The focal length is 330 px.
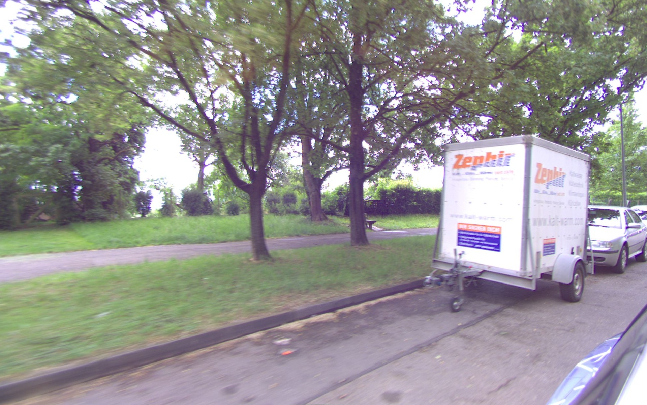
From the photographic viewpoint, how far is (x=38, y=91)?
21.0 feet

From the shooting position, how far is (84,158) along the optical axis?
16.5m

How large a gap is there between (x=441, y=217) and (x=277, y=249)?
4671 millimetres

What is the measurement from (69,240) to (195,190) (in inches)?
353

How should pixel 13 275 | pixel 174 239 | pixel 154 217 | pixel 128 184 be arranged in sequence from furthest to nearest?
pixel 128 184
pixel 154 217
pixel 174 239
pixel 13 275

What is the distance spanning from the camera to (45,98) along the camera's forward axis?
644cm

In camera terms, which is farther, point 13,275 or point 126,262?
point 126,262

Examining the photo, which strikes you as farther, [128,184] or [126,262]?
[128,184]

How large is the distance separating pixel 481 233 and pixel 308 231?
10.5m

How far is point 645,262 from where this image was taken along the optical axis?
8.47 meters

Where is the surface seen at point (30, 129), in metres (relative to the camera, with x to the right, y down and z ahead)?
(-12.03, -2.77, 13.95)

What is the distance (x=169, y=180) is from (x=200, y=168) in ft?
39.5

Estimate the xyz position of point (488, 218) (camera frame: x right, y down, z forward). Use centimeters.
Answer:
(258, 29, 510)

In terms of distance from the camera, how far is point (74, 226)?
14555 mm

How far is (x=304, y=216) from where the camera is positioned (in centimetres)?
1939

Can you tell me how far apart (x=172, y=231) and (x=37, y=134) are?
750 centimetres

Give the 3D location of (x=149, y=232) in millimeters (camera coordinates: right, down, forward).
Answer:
(-6399, 1232, 12637)

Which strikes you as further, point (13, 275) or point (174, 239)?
point (174, 239)

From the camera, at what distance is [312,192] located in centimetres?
1749

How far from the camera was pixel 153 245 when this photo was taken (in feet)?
36.6

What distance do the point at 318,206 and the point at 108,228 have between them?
9566mm

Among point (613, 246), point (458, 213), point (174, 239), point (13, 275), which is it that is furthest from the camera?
point (174, 239)

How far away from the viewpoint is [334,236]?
46.0ft
